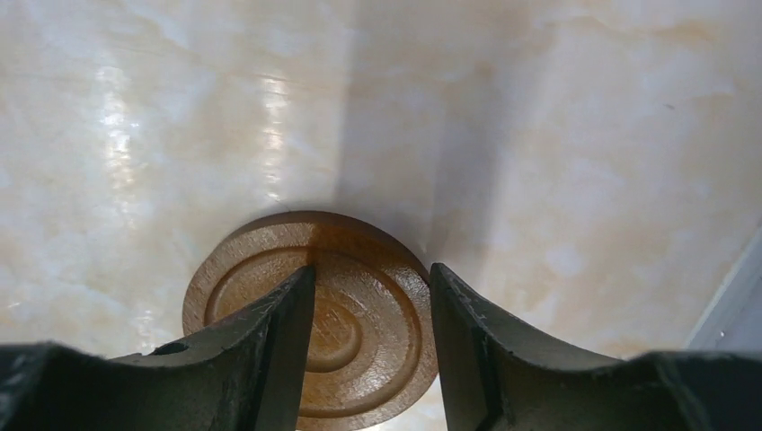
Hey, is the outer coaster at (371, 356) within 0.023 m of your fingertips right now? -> No
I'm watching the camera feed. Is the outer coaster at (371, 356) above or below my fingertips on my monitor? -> Below
